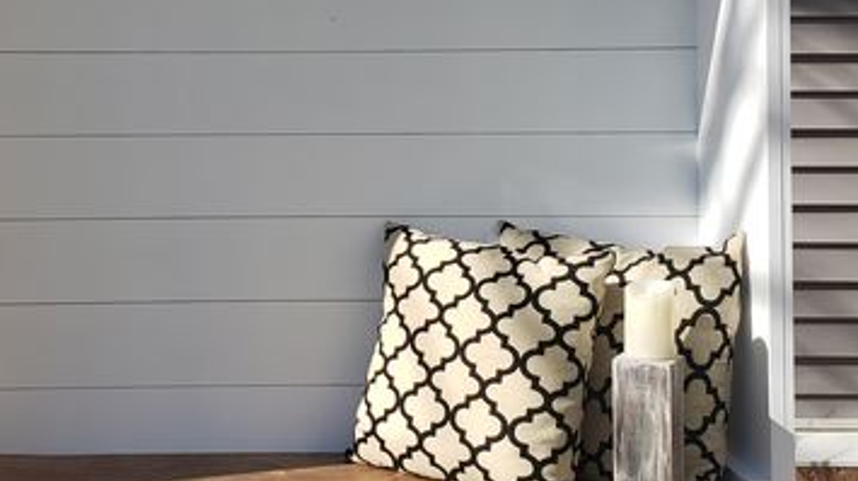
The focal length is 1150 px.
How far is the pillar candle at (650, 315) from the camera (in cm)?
192.7
